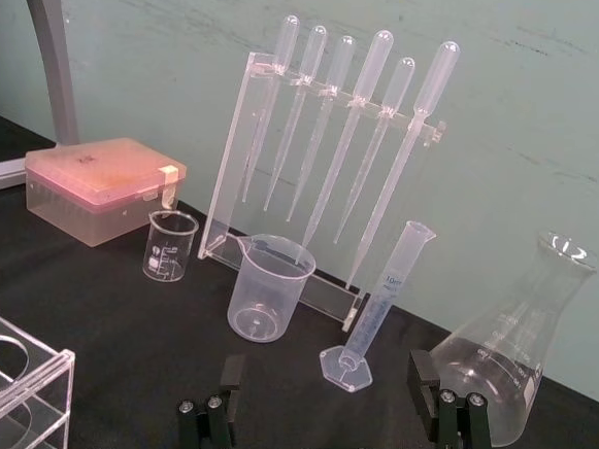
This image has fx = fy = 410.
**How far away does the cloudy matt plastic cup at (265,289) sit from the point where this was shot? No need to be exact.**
Maybe 0.29 metres.

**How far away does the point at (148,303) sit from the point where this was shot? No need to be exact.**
Maybe 0.31 metres.

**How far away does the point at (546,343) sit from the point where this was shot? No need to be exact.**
Maybe 0.24 metres.

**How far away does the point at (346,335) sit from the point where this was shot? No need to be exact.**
Maybe 0.35 metres.

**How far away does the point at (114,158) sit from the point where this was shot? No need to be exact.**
Maybe 0.39 metres.

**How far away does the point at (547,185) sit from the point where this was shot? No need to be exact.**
Maybe 0.56 metres.

